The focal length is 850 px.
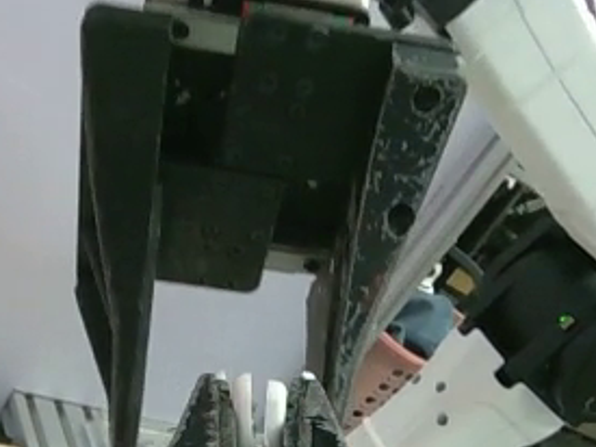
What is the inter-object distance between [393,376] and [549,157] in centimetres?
57.2

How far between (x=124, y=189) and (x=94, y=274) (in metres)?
0.045

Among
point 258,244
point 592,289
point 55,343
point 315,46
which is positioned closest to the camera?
point 315,46

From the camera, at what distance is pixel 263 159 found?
24.7cm

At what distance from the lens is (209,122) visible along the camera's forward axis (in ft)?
0.820

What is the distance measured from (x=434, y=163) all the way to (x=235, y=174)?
5.9 centimetres

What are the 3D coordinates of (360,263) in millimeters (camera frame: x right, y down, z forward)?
(17, 11, 232)

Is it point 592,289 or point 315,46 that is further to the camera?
point 592,289

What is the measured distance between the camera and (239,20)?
23.3cm

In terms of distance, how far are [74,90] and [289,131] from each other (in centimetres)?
42.3

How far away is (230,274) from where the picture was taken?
278 mm

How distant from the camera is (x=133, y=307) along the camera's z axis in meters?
0.221

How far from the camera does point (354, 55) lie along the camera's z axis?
22.9 centimetres

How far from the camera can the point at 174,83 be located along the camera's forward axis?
241mm

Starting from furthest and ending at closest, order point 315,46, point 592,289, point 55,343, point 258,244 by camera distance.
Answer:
point 55,343 → point 592,289 → point 258,244 → point 315,46

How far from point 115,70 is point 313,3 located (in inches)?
2.30

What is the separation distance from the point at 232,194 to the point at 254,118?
0.028 meters

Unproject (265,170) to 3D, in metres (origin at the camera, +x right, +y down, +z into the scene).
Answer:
(-0.010, -0.015, 0.250)

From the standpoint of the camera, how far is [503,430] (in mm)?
457

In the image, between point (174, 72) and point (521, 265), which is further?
point (521, 265)

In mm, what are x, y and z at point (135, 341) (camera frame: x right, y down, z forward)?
(-43, 31, 221)

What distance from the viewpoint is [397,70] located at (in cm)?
22.0
